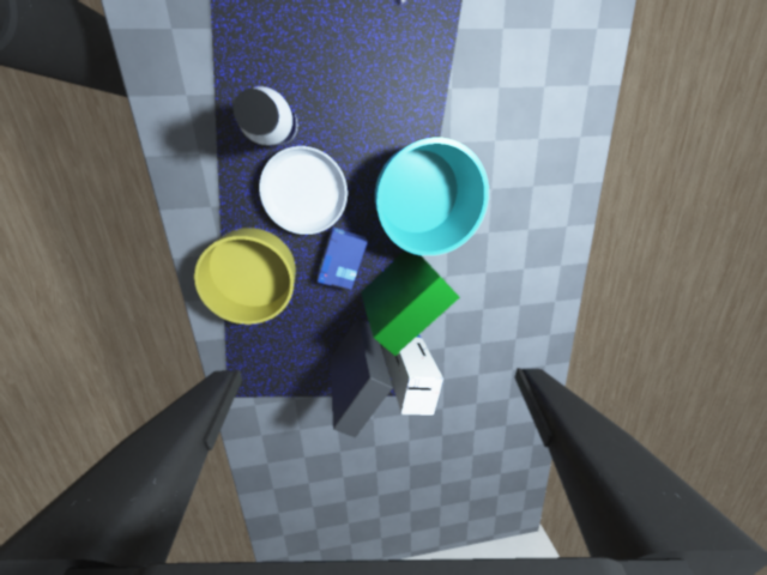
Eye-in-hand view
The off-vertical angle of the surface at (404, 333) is 90 deg.
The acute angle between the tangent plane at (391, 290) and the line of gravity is 0 deg.
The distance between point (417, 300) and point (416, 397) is 4 inches.
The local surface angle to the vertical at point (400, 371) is 1 deg.
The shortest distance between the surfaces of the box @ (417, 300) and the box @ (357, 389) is 1 inch.
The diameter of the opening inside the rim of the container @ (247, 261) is 4 inches.
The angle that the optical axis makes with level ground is 67 deg.
